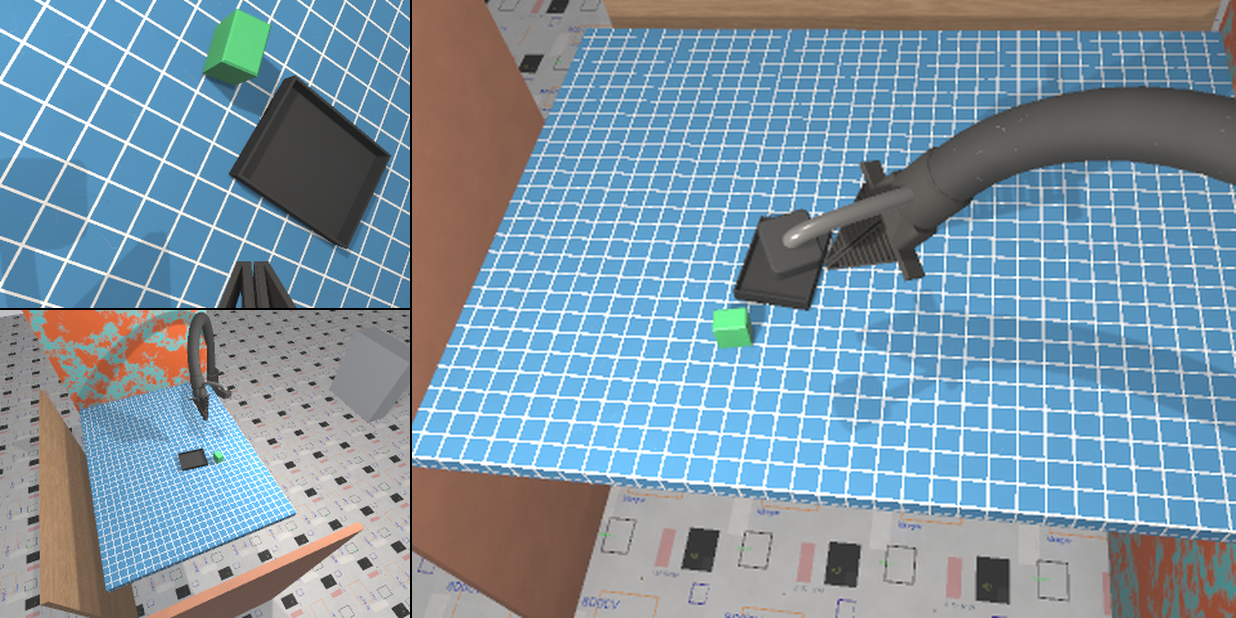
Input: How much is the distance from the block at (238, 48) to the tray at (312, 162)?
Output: 112 mm.
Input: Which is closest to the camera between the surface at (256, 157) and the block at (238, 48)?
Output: The block at (238, 48).
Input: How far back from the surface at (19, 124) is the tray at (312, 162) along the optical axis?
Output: 62 mm.
